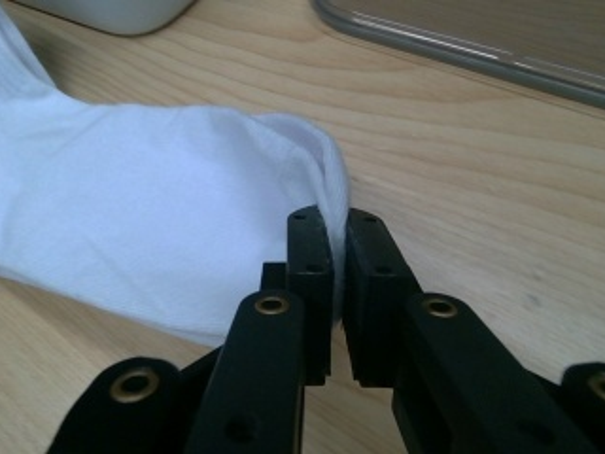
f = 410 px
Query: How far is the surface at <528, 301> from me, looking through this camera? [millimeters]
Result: 127 millimeters
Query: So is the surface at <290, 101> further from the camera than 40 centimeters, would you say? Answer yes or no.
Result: no
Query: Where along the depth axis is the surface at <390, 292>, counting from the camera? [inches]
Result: 3 inches
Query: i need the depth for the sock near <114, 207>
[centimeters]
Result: 16 centimeters
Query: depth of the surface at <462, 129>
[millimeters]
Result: 161 millimeters
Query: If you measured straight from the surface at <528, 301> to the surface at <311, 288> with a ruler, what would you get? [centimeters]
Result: 9 centimeters
